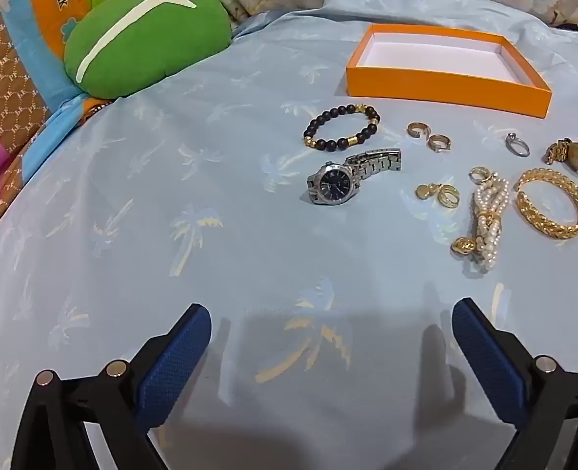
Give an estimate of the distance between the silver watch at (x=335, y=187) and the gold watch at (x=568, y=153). 192 millimetres.
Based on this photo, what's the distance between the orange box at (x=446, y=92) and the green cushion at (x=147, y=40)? 507 millimetres.
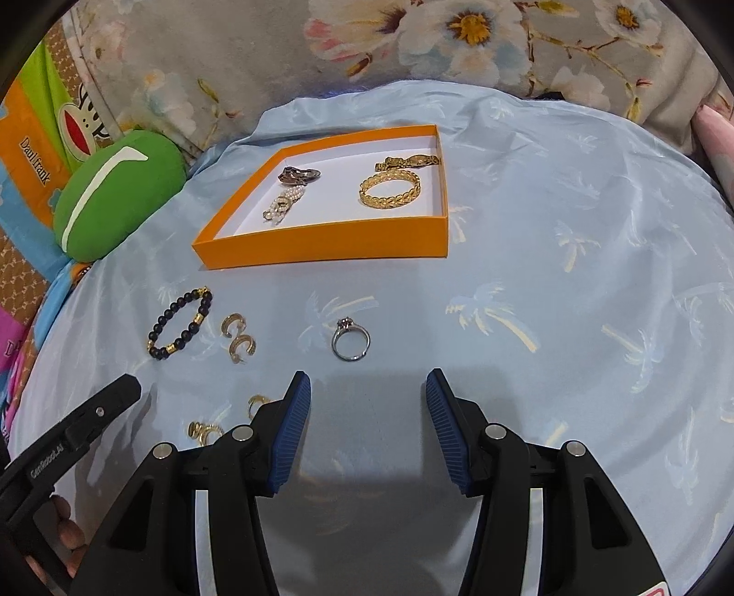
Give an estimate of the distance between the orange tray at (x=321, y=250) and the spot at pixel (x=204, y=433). 137 millimetres.
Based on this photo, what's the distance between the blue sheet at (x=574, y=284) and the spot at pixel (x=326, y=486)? 173 millimetres.
